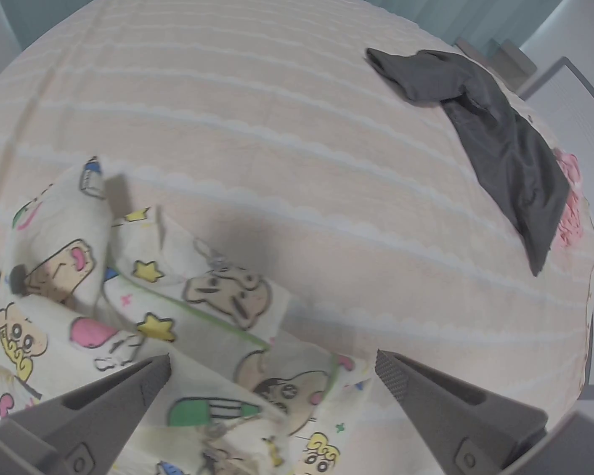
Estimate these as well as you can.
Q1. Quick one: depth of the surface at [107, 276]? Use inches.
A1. 3.8 in

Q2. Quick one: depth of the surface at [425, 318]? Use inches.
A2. 7.4 in

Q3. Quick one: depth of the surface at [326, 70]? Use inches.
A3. 11.0 in

